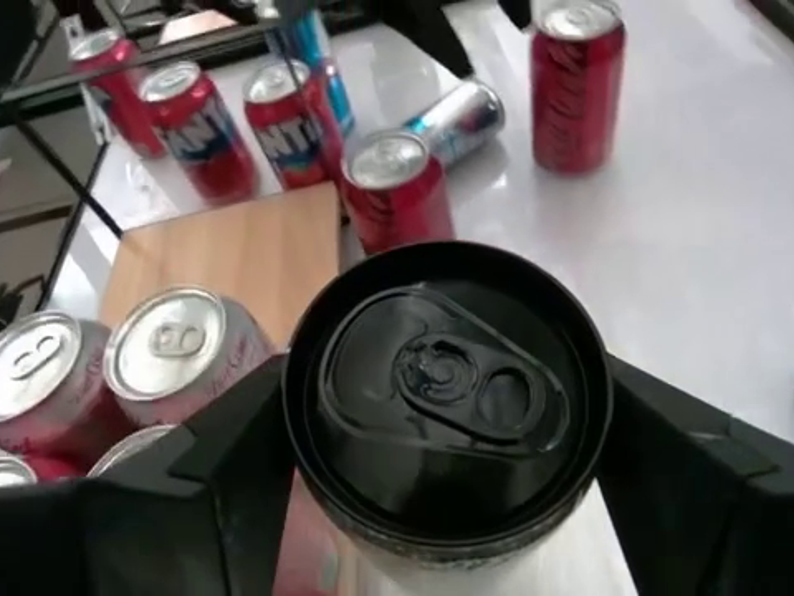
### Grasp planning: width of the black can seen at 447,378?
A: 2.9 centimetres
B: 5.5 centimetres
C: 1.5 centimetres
B: 5.5 centimetres

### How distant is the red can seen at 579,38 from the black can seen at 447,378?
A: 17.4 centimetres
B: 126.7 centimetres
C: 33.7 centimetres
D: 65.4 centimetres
C: 33.7 centimetres

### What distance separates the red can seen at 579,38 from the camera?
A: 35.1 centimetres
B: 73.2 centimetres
A: 35.1 centimetres

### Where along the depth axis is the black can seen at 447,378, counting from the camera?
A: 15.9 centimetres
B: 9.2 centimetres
B: 9.2 centimetres

